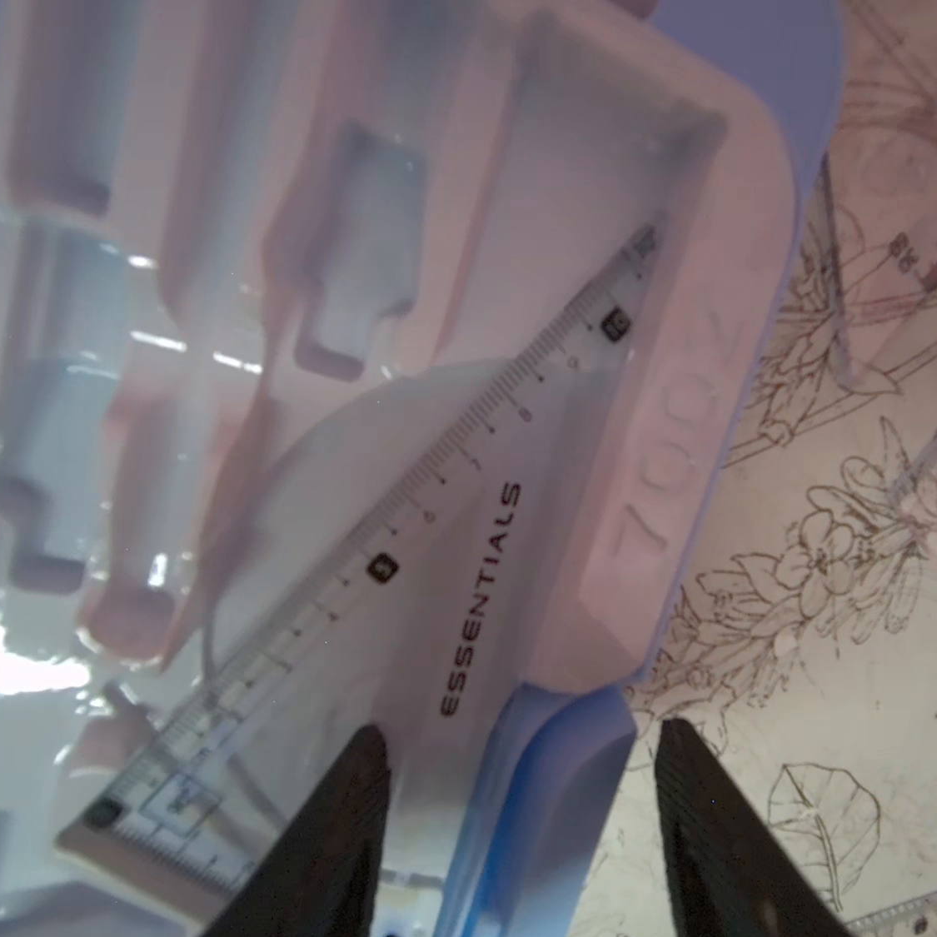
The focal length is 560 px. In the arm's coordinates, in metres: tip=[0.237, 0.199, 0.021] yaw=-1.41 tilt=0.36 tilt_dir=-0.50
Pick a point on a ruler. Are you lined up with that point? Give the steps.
Ruler: pixel (190, 815)
Spot straight below the gripper: (526, 756)
Offset right in the picture ≈ -0.057 m
Offset up in the picture ≈ -0.013 m
Picture right, in the arm's axes = (cos(yaw), sin(yaw)) = (cos(-1.41), sin(-1.41)) = (0.160, -0.987)
Picture up, in the arm's axes = (-sin(yaw), cos(yaw)) = (0.987, 0.160)
Move = offset right * picture right + offset up * picture up = -0.057 * (0.160, -0.987) + (-0.013) * (0.987, 0.160) = (-0.022, 0.054) m
Target = tip + move = (0.237, 0.199) + (-0.022, 0.054) = (0.215, 0.253) m
Length of the move = sqrt((-0.022)^2 + 0.054^2) = 0.058 m
Lined up (within 0.02 m)? 0.058 >= 0.02, so no
